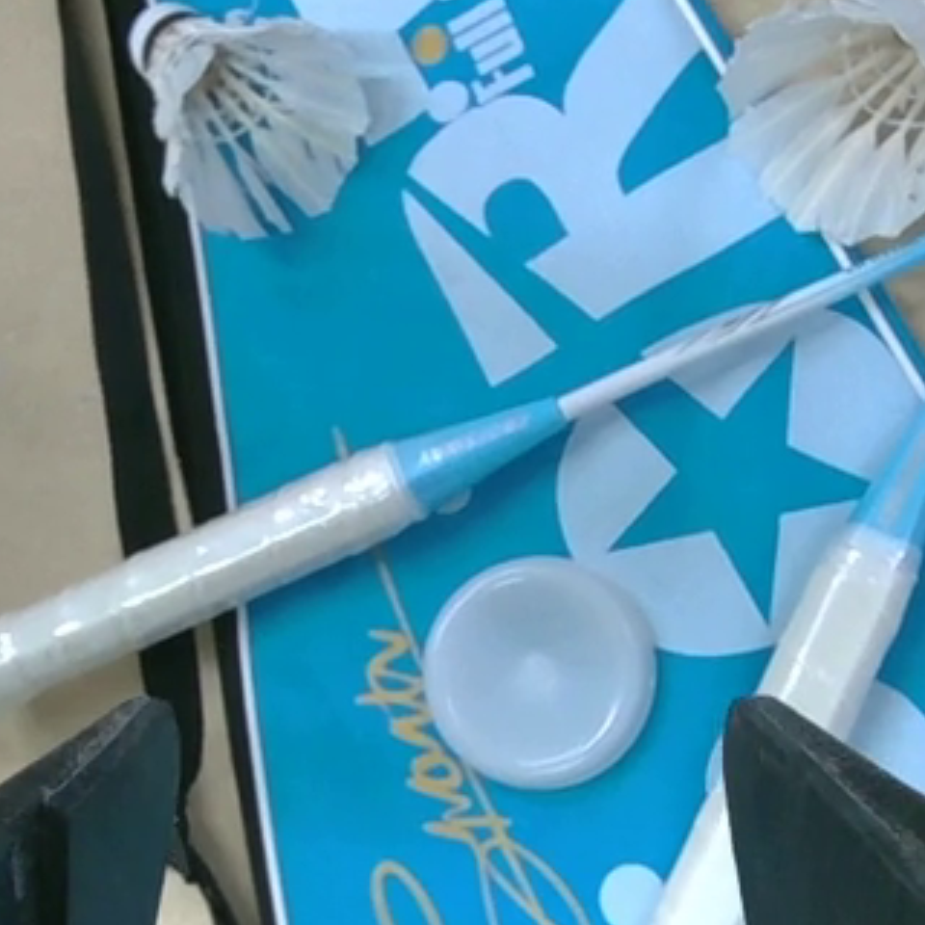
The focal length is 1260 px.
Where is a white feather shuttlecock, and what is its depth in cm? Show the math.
Position in the image: (255, 79)
Edge pixels: (231, 233), (257, 18)
Apparent size = sqrt((257 - 231)^2 + (233 - 18)^2) = 217 px
True size ≈ 6.0 cm
Distance from the camera = focal length * true size / apparent size = 1260 * 6.0 / 217 = 34.8 cm
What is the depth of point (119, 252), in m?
0.422
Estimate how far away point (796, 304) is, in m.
0.331
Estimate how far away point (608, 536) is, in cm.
35.6
